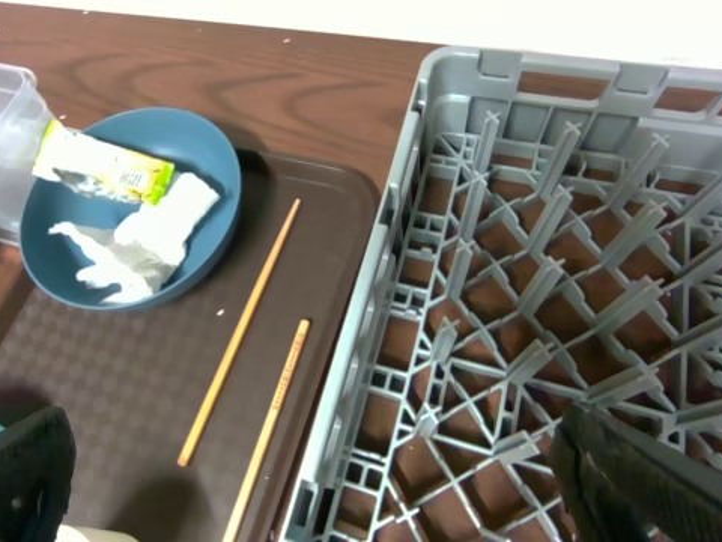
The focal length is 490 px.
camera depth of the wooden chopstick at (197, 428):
0.369 m
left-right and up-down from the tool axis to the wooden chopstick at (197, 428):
left: 0.083 m and down: 0.192 m
